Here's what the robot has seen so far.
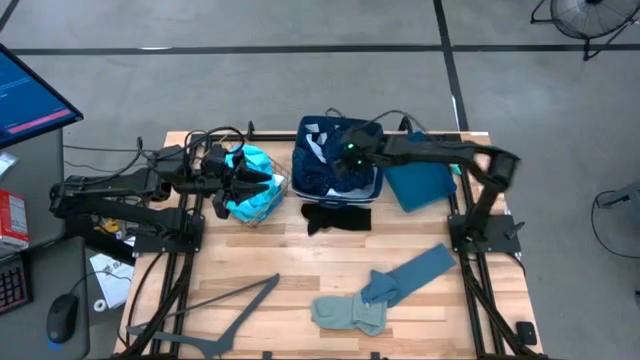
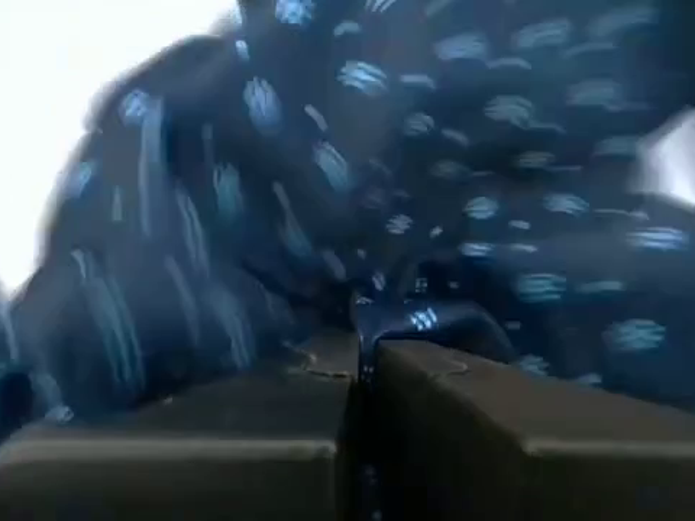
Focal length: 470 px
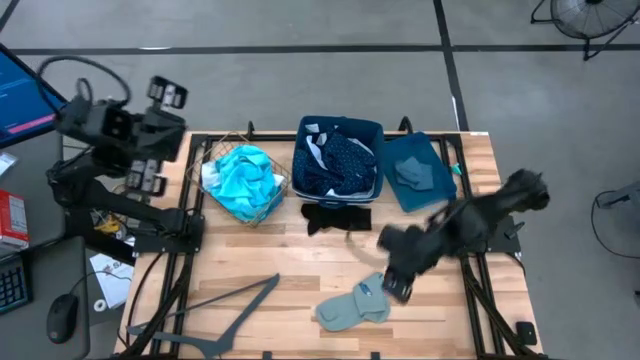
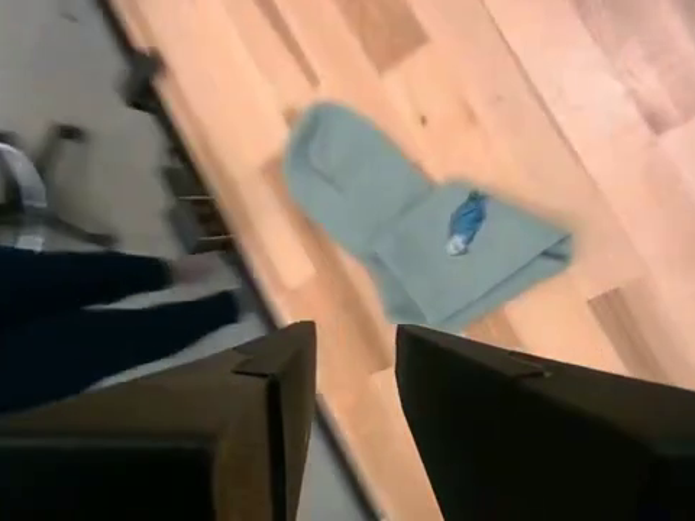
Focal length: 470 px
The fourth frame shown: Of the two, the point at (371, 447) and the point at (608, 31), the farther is the point at (371, 447).
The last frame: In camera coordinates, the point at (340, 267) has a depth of 0.41 metres.
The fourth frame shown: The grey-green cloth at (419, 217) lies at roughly 0.38 metres from the camera.
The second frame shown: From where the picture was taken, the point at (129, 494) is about 0.04 metres away.
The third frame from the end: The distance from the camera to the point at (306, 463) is 0.04 metres.
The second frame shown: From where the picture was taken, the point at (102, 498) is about 0.04 metres away.
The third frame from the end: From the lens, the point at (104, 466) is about 0.04 metres away.
